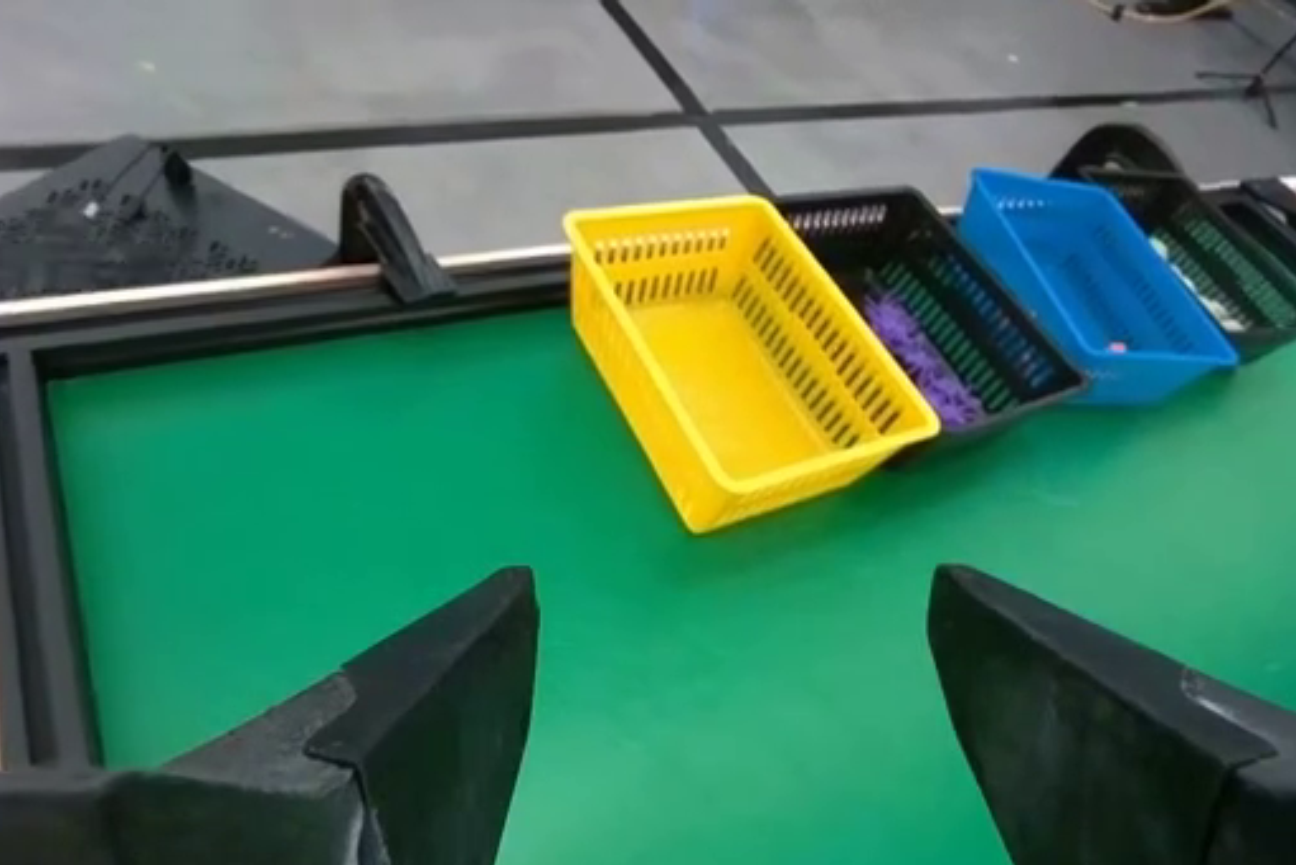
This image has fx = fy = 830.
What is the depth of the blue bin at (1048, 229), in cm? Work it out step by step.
True size ≈ 15.2 cm
Opposite edges: (1014, 174), (1167, 392)
Apparent size = √((1167 - 1014)² + (392 - 174)²) = 266 px
Depth = focal length · true size / apparent size = 830 · 15.2 / 266 = 47.4 cm
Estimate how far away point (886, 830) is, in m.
0.29
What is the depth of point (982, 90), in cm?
263.4
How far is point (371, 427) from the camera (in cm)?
32.4
